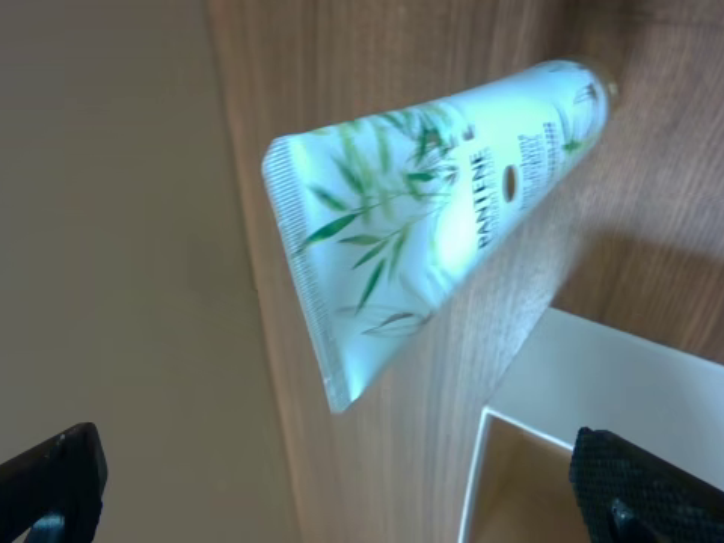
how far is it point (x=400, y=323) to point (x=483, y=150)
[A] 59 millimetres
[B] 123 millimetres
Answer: A
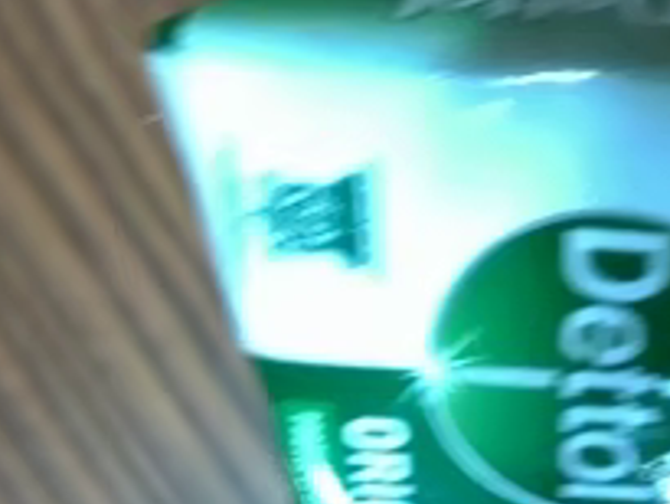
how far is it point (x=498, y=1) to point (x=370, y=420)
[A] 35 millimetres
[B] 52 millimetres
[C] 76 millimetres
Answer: A
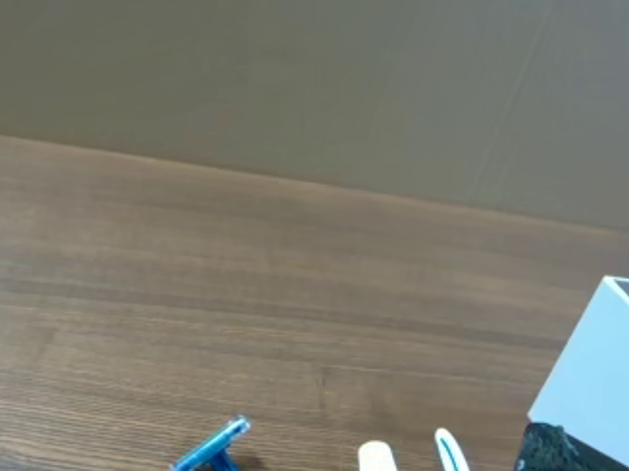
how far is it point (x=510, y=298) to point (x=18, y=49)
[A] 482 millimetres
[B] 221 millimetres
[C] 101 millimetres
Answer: A
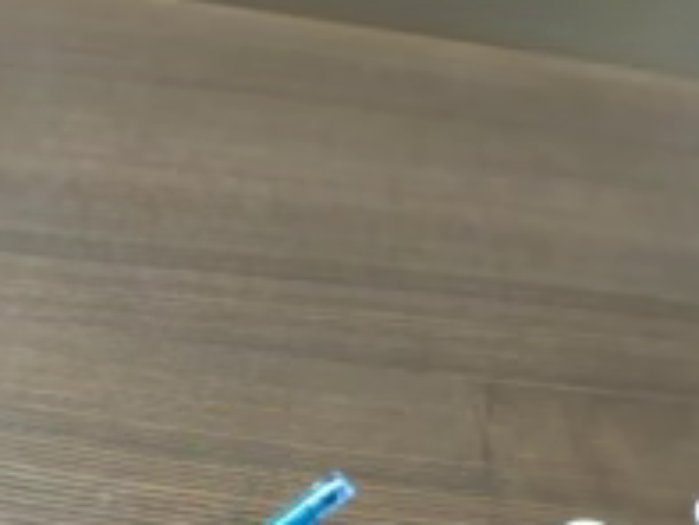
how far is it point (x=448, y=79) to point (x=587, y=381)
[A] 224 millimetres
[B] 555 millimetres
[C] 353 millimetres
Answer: A
